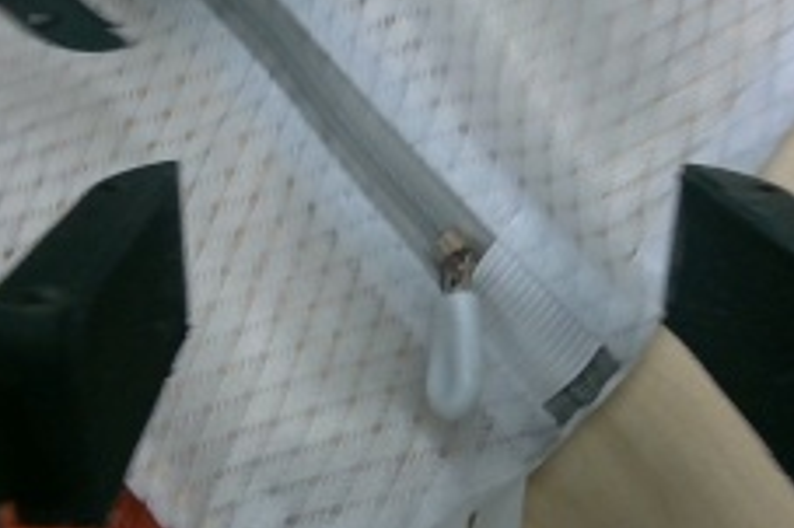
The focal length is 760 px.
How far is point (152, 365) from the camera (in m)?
0.085
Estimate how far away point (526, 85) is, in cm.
14.3
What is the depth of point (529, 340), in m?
0.134
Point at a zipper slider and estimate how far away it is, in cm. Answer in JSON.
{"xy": [452, 358], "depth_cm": 13.4}
